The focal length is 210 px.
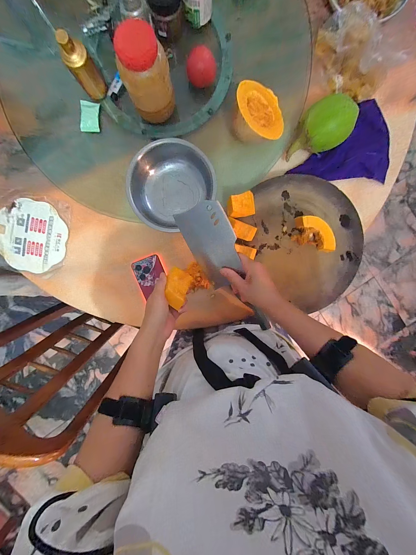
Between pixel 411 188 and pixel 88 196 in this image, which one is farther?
pixel 411 188

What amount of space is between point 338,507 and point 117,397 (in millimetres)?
289

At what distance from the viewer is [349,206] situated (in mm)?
517

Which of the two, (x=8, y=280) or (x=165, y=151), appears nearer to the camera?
(x=165, y=151)

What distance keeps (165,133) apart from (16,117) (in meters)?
0.381

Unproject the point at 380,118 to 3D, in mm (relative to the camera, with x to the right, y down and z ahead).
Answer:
(449, -414, 538)

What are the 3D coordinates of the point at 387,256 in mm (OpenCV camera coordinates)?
(1148, -136, 1323)

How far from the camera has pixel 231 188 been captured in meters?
0.548

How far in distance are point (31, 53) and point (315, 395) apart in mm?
938

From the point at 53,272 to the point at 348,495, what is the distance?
0.700m

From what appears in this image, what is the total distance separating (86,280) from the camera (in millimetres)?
572

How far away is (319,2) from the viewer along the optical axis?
0.496 m

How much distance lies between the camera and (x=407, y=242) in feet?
4.285

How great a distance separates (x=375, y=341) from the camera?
4.542 feet

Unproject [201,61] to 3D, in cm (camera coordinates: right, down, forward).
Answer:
(-1.4, -47.9, 46.0)

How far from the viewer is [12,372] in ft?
1.593

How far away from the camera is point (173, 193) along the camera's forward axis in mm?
534

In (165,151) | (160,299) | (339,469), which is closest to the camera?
(339,469)

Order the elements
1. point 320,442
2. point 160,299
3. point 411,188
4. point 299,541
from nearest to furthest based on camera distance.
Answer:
point 299,541
point 320,442
point 160,299
point 411,188

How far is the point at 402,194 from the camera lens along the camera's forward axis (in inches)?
50.57

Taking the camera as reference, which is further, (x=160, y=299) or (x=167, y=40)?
(x=167, y=40)

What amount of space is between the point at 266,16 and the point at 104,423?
922 millimetres

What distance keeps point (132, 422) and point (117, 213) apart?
1.608ft
